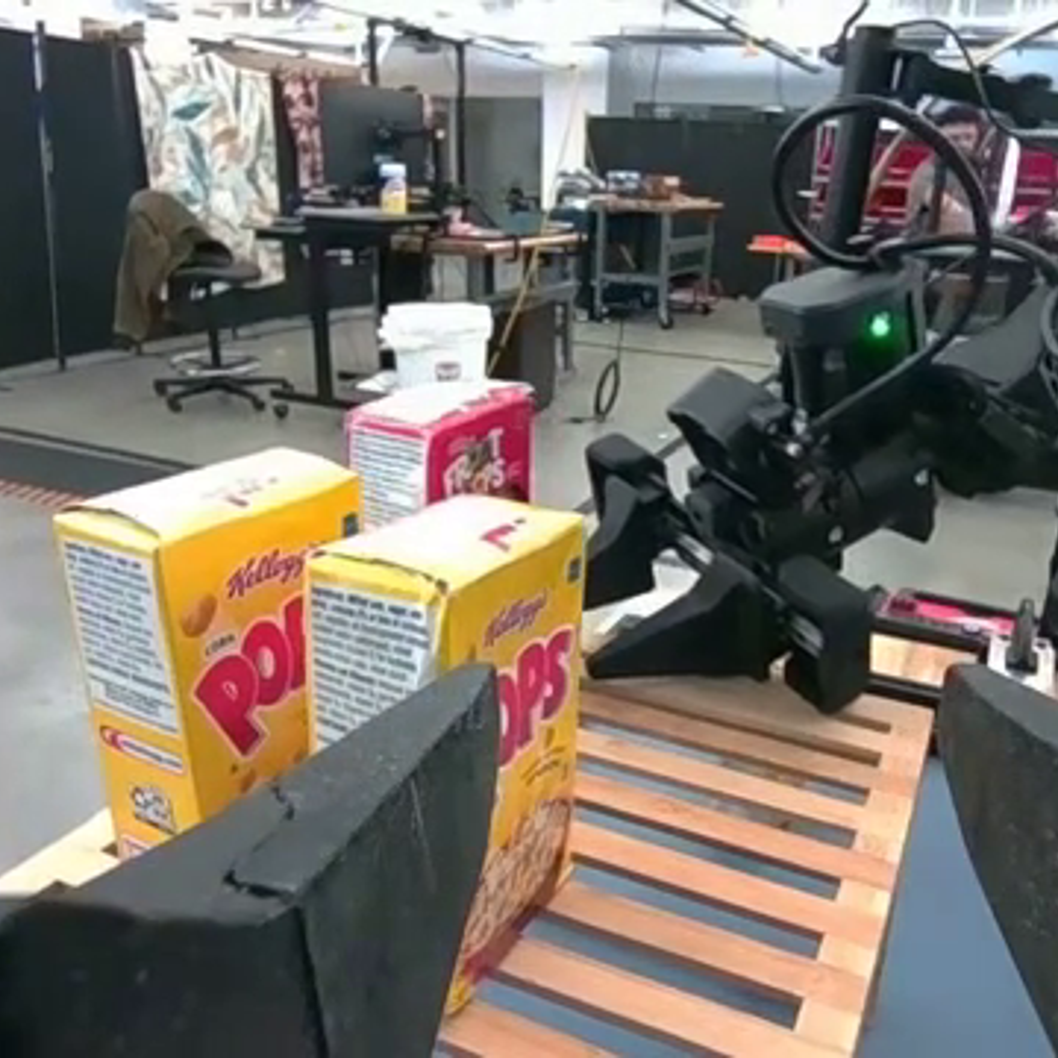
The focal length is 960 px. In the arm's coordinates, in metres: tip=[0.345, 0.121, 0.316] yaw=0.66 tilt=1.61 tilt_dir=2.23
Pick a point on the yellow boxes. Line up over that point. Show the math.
Yellow boxes: pixel (533, 700)
Spot straight below the gripper: below the picture
Error right in the picture: about -0.035 m
Error up in the picture: about 0.131 m
Picture right, in the arm's axes = (cos(yaw), sin(yaw)) = (cos(0.66), sin(0.66)) = (0.790, 0.613)
Picture up, in the arm's axes = (-sin(yaw), cos(yaw)) = (-0.613, 0.790)
Move = error right * picture right + error up * picture up = -0.035 * (0.790, 0.613) + 0.131 * (-0.613, 0.790) = (-0.108, 0.082) m
New position = tip + move = (0.345, 0.121) + (-0.108, 0.082) = (0.237, 0.203) m
Distance to move = sqrt((-0.108)^2 + 0.082^2) = 0.136 m
Lined up before the move (within 0.02 m)? 0.136 >= 0.02, so no
